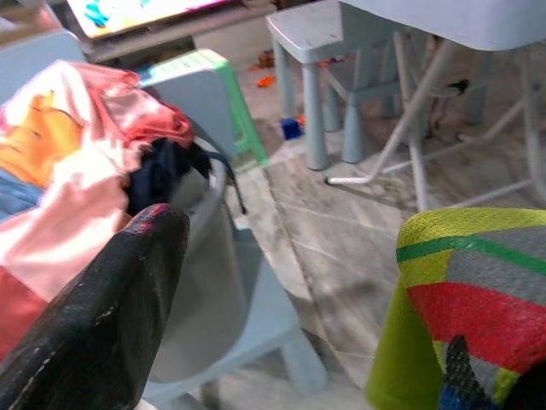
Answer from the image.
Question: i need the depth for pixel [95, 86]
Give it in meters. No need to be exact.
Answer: 0.44 m

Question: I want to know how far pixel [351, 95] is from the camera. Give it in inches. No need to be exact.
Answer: 46 in

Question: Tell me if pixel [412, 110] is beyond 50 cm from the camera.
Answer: Yes

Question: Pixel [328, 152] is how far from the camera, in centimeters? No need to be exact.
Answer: 132 cm

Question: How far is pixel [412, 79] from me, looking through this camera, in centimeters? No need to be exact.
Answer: 81 cm

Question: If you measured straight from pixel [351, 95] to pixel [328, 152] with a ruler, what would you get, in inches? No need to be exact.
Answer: 9 in

